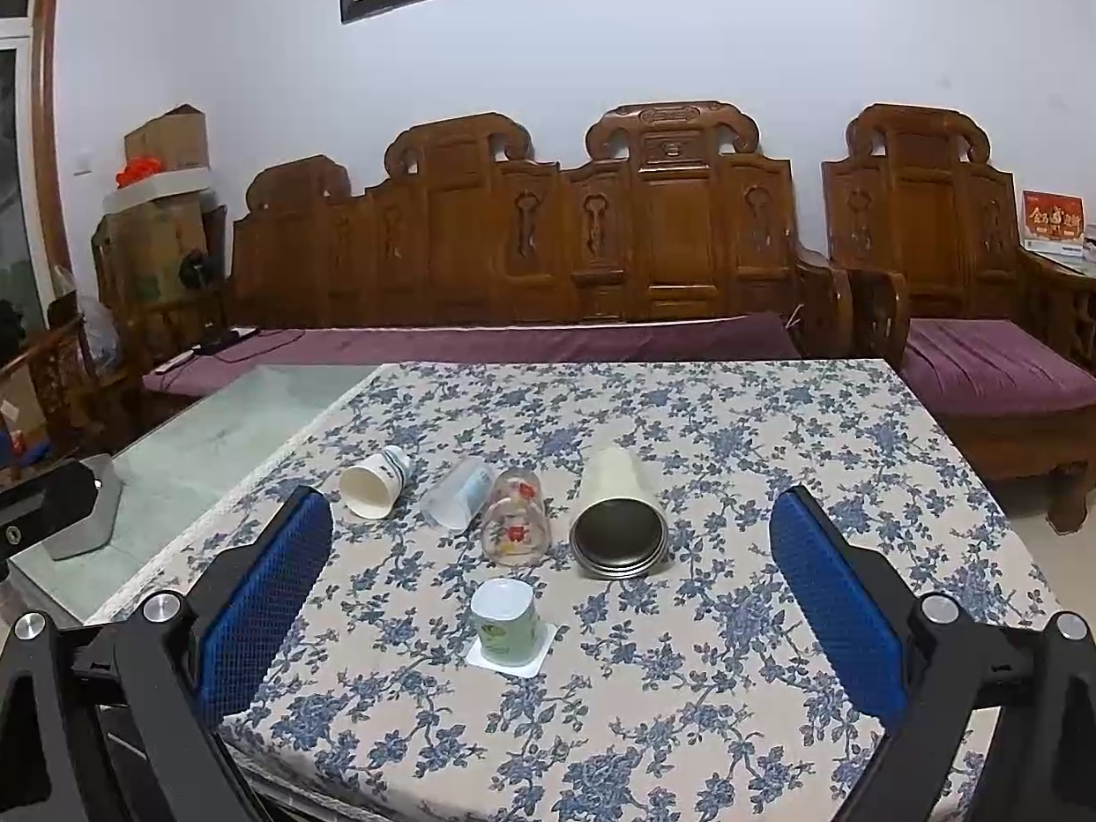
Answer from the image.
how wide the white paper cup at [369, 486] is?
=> approx. 6.3 cm
